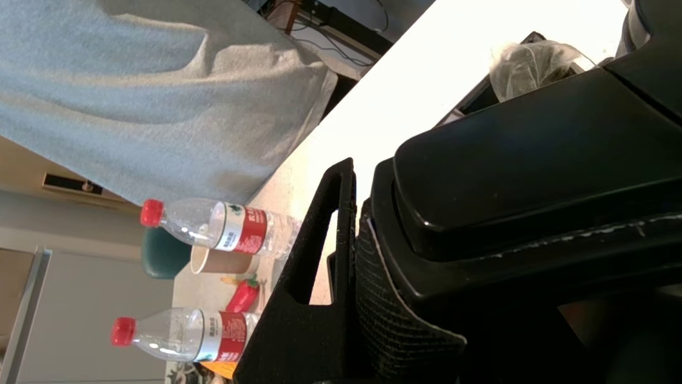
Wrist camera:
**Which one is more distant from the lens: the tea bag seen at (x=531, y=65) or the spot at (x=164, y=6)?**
The spot at (x=164, y=6) is further.

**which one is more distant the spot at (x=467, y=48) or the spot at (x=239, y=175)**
That's the spot at (x=239, y=175).

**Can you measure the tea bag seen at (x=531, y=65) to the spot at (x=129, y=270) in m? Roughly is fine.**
approx 2.13 m

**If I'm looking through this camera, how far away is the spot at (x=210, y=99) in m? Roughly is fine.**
Roughly 0.67 m from the viewpoint.

